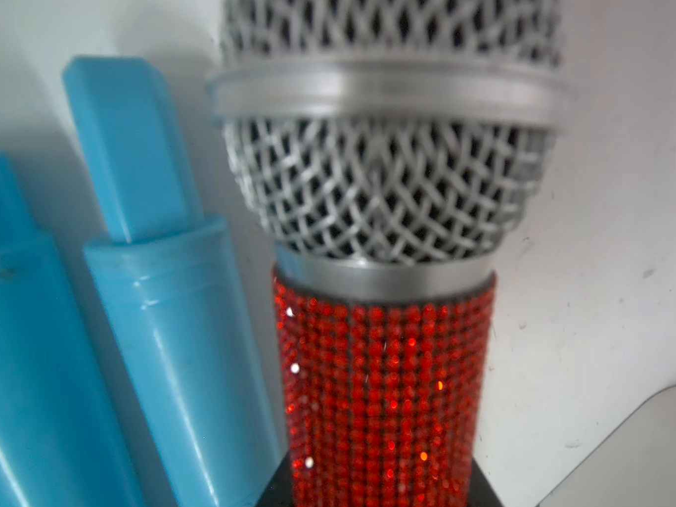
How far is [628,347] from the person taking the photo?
0.14m

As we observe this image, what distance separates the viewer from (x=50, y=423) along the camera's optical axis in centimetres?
9.8

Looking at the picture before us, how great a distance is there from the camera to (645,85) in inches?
3.86

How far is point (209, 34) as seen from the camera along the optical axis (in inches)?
3.45

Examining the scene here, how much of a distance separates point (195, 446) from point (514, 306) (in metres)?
0.12

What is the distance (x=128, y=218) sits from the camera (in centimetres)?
8.1

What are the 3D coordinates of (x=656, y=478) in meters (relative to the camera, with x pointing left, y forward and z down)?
(-0.140, 0.127, 0.092)

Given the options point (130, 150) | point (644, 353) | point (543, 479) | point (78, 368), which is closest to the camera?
point (130, 150)

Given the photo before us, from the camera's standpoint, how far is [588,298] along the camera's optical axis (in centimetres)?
12.5

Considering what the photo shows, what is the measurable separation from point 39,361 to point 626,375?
22.0 cm

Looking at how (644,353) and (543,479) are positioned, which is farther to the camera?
(543,479)

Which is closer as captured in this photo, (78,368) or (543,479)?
(78,368)

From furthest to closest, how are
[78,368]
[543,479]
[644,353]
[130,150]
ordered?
[543,479] > [644,353] > [78,368] > [130,150]

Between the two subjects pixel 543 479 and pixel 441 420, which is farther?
pixel 543 479

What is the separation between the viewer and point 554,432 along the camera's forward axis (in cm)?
15.1

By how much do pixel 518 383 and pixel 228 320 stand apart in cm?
12.3

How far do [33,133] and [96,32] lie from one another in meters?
0.03

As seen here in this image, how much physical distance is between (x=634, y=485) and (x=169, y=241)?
20.3 centimetres

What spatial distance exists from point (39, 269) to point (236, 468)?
74 mm

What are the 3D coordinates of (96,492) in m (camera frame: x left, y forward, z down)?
(0.072, 0.109, 0.068)

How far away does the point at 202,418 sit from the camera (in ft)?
0.32

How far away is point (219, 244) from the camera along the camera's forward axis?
92 mm

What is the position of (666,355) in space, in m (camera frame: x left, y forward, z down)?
(-0.158, 0.140, 0.046)
